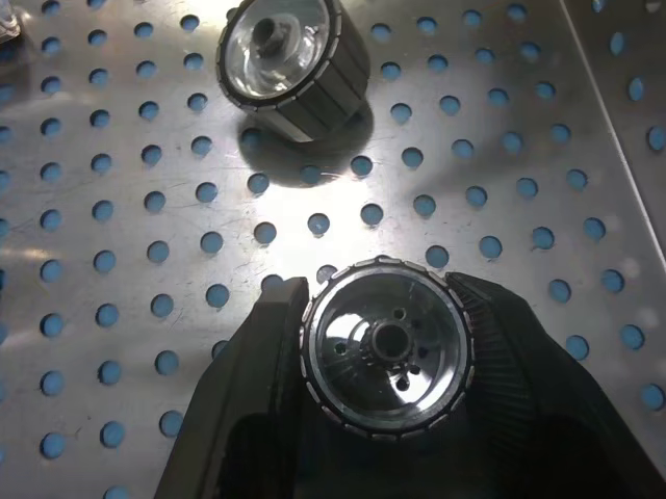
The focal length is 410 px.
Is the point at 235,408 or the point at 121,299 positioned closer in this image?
the point at 235,408

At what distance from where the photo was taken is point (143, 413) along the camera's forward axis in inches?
4.16

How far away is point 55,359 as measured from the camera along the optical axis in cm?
11.0

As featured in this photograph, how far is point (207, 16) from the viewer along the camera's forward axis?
0.446ft

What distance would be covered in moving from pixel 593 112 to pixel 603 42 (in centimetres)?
2.3

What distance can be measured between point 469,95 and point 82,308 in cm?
12.9

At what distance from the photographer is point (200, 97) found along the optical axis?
129 mm

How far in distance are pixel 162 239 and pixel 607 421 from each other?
0.364 ft

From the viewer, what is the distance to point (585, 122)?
0.12 meters

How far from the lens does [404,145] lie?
0.12 metres

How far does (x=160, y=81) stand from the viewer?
13.0 centimetres

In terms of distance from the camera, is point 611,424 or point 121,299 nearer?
point 611,424

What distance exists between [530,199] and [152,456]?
4.81 inches

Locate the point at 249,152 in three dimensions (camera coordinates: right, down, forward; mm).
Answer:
(-25, -31, 123)

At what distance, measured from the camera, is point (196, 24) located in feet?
0.44

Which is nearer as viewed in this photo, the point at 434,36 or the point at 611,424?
the point at 611,424

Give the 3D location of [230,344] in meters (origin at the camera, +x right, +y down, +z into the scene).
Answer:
(-0.020, 0.018, 0.081)

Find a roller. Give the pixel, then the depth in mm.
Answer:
(388, 351), 89 mm
